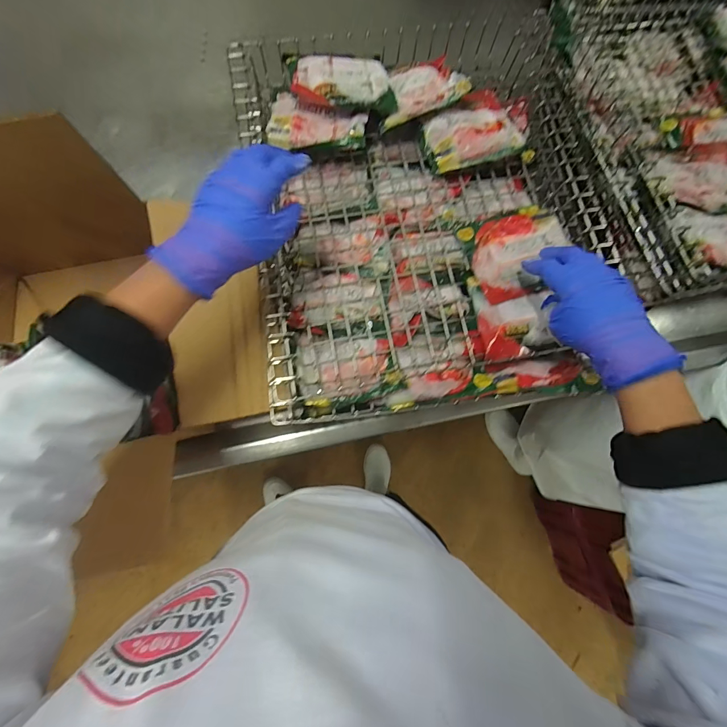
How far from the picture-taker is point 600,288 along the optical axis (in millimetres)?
338

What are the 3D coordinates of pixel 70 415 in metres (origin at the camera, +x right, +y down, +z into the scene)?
(-0.203, 0.036, 0.243)

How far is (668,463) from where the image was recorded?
0.285 meters

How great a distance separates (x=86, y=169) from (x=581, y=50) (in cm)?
72.9

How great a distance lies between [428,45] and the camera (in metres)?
0.532

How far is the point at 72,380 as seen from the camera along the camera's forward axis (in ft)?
0.800

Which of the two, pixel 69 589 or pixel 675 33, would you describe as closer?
pixel 69 589

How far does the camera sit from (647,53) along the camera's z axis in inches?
23.21

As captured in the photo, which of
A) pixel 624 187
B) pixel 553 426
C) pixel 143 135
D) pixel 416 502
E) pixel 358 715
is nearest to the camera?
pixel 358 715

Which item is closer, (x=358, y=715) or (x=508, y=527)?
(x=358, y=715)

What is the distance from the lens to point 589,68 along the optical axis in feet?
1.818

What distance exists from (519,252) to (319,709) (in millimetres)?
484

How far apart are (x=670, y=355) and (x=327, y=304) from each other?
1.176 ft

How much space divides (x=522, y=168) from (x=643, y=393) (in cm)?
39.6

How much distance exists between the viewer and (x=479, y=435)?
1290mm

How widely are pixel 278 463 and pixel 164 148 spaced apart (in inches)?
38.19

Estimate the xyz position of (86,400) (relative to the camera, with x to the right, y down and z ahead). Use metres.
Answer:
(-0.199, 0.027, 0.250)

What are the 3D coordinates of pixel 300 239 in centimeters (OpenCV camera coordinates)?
(-9.0, -17.6, 49.7)

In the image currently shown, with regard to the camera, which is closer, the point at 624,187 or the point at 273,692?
the point at 273,692

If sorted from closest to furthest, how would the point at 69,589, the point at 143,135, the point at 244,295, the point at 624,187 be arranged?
the point at 69,589
the point at 244,295
the point at 624,187
the point at 143,135

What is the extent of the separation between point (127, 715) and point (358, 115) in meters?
0.611

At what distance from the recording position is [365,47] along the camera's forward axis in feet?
1.706

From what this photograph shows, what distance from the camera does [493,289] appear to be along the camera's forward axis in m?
0.451
